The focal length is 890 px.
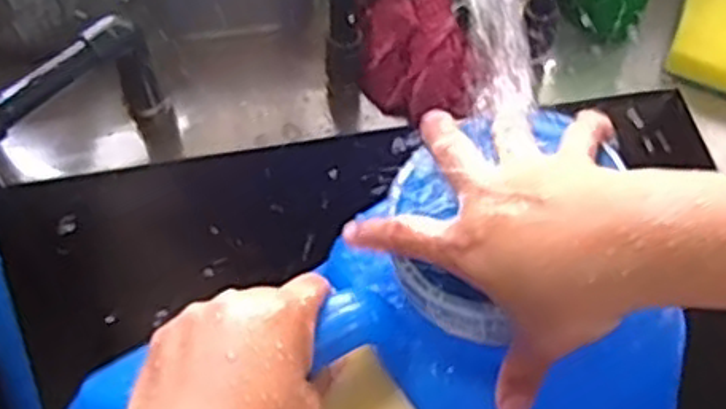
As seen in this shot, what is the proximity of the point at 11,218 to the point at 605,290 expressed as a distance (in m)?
0.481

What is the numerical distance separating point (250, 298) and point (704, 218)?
202 mm

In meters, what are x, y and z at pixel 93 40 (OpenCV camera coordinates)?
(-0.173, -0.106, 0.588)

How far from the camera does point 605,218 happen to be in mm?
329

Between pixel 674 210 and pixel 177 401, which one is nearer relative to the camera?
pixel 674 210

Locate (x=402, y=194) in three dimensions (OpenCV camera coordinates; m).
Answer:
(0.020, -0.005, 0.449)

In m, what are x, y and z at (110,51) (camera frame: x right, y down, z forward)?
(-0.165, -0.101, 0.599)

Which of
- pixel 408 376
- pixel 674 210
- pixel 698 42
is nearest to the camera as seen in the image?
pixel 674 210

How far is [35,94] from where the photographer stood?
581 millimetres

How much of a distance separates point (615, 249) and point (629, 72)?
0.463m

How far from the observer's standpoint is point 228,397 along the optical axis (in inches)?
14.83

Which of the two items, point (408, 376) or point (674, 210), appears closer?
point (674, 210)

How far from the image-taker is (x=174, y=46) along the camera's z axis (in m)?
0.695

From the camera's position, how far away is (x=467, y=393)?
42.0 cm

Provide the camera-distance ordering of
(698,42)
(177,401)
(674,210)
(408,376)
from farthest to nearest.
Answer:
(698,42) > (408,376) > (177,401) > (674,210)

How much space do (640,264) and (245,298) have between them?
18.0 cm

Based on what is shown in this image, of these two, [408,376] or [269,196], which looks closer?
[408,376]

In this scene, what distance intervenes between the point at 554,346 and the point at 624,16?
0.422m

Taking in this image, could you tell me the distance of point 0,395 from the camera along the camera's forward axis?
0.576 metres

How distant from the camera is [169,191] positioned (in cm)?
71.4

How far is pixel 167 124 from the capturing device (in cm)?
69.5

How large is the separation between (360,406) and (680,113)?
0.390 metres

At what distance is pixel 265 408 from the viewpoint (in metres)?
0.380
